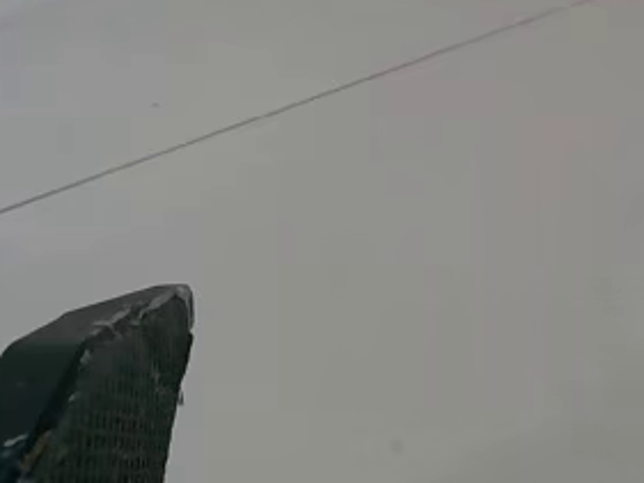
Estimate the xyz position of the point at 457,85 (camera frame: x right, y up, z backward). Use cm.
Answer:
(4.2, 4.8, -27.6)

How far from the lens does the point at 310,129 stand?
0.275 meters

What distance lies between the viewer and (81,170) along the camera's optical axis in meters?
0.289

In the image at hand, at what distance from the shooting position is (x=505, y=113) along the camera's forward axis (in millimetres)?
257

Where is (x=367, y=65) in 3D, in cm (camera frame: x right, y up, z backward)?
(1.6, 5.9, -30.0)

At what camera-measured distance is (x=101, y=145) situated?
0.298 metres

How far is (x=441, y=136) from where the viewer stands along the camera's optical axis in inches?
10.09

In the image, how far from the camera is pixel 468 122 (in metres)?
0.258

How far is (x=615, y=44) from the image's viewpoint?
0.895 feet

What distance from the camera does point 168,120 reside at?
301 mm

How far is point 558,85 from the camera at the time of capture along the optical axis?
0.263m

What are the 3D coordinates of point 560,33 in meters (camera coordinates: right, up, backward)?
(0.078, 0.068, -0.288)
